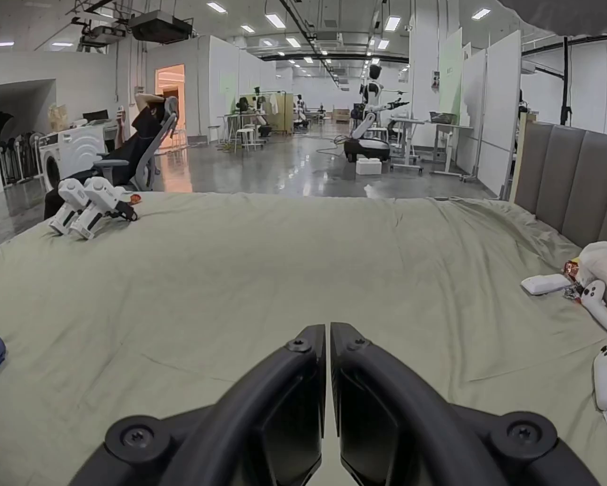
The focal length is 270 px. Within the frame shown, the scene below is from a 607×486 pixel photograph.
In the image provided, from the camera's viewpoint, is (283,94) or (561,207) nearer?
(561,207)

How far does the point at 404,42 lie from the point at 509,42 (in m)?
5.125

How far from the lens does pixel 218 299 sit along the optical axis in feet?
1.562

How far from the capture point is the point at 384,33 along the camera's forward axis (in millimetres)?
5385

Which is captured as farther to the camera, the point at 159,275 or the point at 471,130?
the point at 471,130

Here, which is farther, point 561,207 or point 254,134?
point 254,134

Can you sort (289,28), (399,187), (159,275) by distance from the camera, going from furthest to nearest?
1. (289,28)
2. (399,187)
3. (159,275)

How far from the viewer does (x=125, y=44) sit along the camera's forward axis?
4.819 m

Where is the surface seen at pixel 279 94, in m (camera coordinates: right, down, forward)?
(-0.693, -3.747, 6.118)

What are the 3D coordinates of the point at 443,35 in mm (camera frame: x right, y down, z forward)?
(2886, -4363, 3958)

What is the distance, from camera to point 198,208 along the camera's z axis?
35.40 inches

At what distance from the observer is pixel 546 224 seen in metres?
0.650

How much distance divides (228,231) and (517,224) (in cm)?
87.4

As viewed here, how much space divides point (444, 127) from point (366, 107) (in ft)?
3.987

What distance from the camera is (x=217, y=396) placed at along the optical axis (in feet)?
0.991

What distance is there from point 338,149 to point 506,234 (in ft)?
15.208

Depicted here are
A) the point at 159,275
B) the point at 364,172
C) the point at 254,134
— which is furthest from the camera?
the point at 254,134

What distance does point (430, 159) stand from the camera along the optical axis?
4.137 meters

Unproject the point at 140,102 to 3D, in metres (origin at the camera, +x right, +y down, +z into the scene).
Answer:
(-1.146, -0.899, 1.451)

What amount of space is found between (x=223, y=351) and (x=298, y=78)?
292.51 inches

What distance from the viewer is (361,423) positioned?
0.076 meters

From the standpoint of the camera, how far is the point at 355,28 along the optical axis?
19.093 ft

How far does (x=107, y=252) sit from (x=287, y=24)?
26.097 feet
